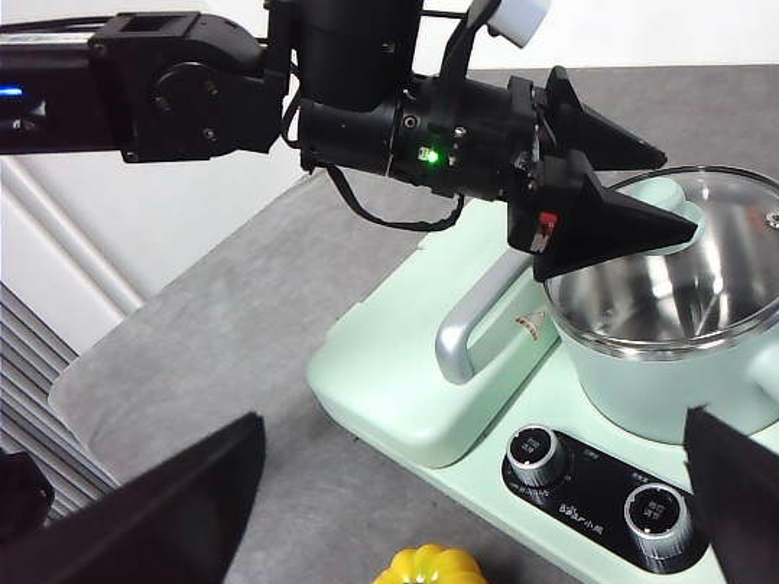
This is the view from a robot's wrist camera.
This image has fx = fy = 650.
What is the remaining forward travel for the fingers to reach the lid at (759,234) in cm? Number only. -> 26.1
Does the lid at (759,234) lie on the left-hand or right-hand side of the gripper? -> right
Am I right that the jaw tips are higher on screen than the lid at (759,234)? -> no
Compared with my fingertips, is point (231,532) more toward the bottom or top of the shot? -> bottom
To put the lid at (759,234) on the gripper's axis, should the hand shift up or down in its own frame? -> down
